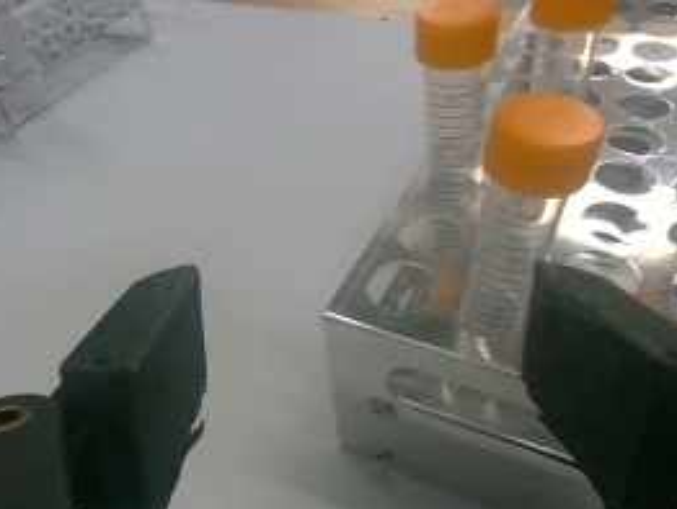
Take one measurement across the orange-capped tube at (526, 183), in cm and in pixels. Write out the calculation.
Physical size ≈ 5.8 cm
Edge pixels: (467, 330), (561, 97)
Apparent size = √((561 − 467)² + (330 − 97)²) = 251 px
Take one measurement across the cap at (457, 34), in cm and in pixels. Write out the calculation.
Physical size ≈ 2.0 cm
Edge pixels: (417, 34), (497, 34)
Apparent size = 497 − 417 = 80 px
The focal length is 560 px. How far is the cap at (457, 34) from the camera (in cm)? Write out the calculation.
Distance from the camera = focal length × physical size / apparent size = 560 × 2.0 / 80 = 14.0 cm
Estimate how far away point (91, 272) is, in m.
0.275
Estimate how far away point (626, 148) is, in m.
0.186
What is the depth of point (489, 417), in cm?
15.2
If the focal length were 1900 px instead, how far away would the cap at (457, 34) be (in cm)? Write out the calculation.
Distance from the camera = focal length × physical size / apparent size = 1900 × 2.0 / 80 = 47.5 cm
